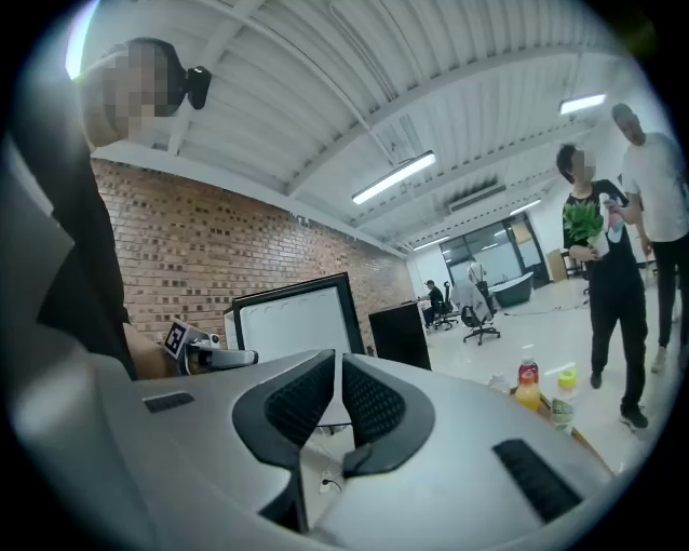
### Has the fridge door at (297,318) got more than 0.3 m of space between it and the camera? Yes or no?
yes

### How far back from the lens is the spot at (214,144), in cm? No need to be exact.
Estimated at 115 cm.

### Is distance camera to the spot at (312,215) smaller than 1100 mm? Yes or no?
no

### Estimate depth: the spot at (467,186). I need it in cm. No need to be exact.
About 279 cm from the camera.

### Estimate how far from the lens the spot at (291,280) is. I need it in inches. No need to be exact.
Maybe 70 in.

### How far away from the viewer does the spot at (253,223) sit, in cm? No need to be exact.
It's 154 cm away.

